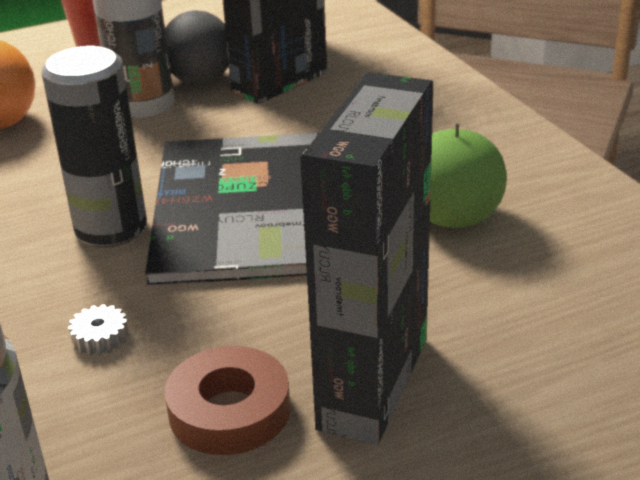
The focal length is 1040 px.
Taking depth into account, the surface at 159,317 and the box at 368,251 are 0.219 m apart.
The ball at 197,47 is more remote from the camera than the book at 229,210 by 0.156 m.
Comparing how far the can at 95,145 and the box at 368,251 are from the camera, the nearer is the box.
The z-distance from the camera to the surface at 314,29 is 0.930 m.
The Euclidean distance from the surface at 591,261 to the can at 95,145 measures 0.342 m.
